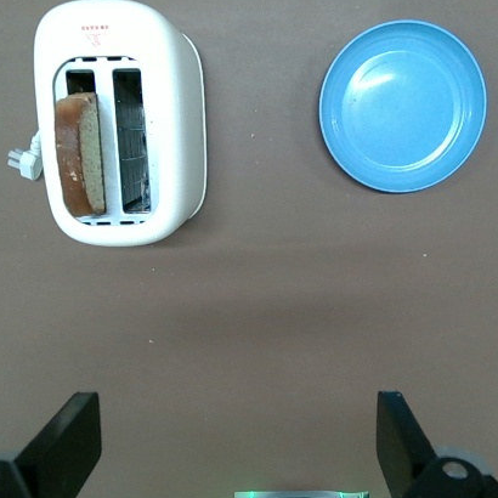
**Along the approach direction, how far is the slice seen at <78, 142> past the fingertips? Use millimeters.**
Looking down the gripper's axis, the fingertips are behind the slice seen at <78, 142> by 216 mm.

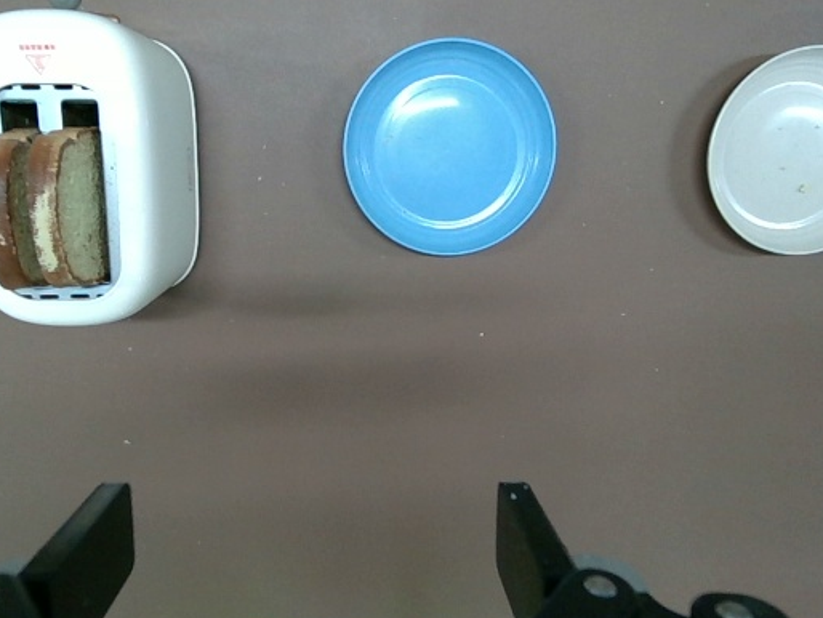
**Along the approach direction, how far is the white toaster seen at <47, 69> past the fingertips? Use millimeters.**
Looking down the gripper's axis, the fingertips are behind the white toaster seen at <47, 69> by 267 mm.

